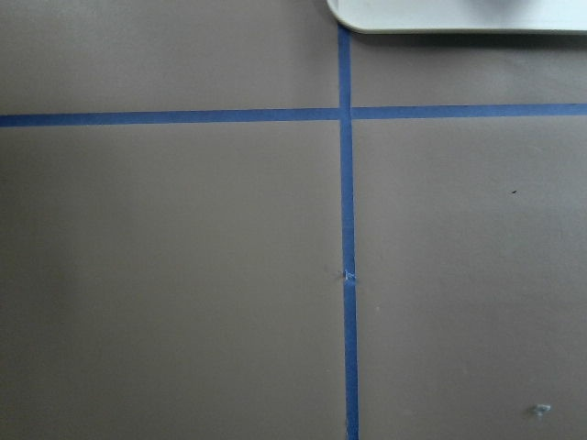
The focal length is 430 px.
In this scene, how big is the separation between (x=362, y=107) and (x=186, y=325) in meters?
0.23

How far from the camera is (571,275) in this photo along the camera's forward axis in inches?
13.67

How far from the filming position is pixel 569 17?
0.34m

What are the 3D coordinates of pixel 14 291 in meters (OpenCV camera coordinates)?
(-0.230, 0.056, 0.349)

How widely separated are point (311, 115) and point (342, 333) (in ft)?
0.59

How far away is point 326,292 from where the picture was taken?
0.35 meters

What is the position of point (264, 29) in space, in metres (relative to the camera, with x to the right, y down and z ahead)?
(-0.024, -0.158, 0.349)

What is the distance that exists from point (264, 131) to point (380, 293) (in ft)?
0.53

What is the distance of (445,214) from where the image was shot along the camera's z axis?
1.142ft

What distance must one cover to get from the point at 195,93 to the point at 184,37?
0.05 meters

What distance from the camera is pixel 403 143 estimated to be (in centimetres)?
34.8

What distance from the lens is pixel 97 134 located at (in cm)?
35.0

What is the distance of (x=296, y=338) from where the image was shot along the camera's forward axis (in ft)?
1.14

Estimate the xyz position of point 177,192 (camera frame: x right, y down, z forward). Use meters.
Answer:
(-0.095, -0.024, 0.349)

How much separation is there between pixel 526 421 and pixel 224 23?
409mm

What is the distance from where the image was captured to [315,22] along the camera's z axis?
0.35 m

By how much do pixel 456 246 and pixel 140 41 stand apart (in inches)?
12.12

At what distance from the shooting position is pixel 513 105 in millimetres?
348
